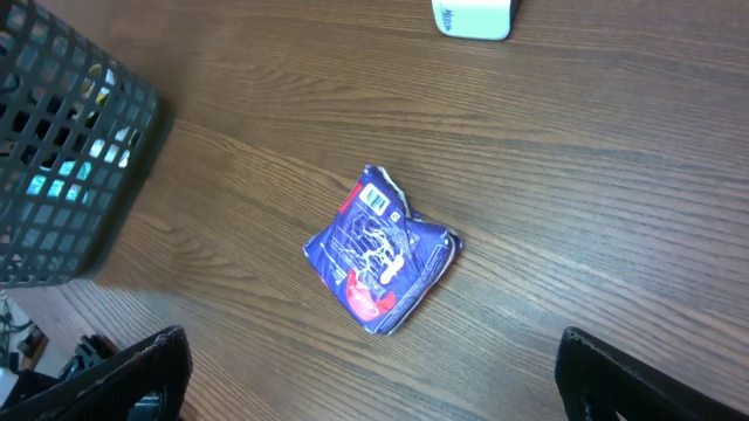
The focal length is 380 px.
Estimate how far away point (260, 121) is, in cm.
56.2
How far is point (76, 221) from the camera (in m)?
0.582
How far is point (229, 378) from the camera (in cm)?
47.3
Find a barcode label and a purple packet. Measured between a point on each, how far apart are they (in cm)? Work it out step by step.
Barcode label: at (372, 198), depth ≈ 38.6 cm
Purple packet: at (380, 255), depth ≈ 36.6 cm
Offset in the image plane ≈ 5.6 cm
Depth offset = 38.6 − 36.6 = 2.0 cm
Straight-line distance = √(offset in the image plane² + depth offset²) = √(5.6² + 2.0²) = 5.9 cm
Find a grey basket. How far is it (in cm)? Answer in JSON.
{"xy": [84, 116], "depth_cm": 53.4}
